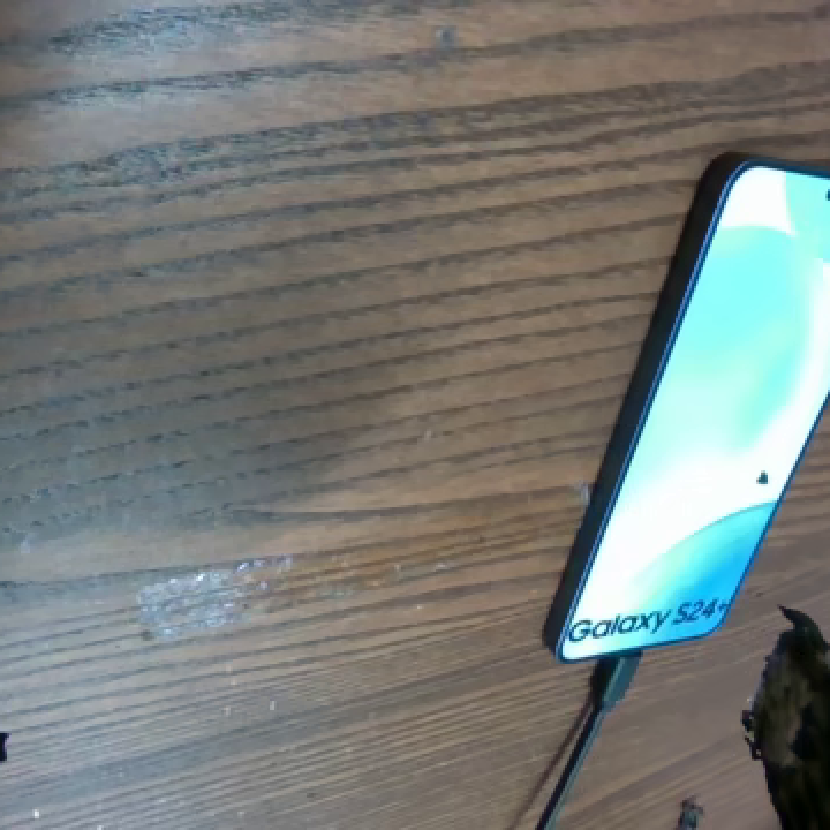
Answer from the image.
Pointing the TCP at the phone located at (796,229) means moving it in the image up.
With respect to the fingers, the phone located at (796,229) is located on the right.
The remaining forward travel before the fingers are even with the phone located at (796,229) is 12.1 centimeters.
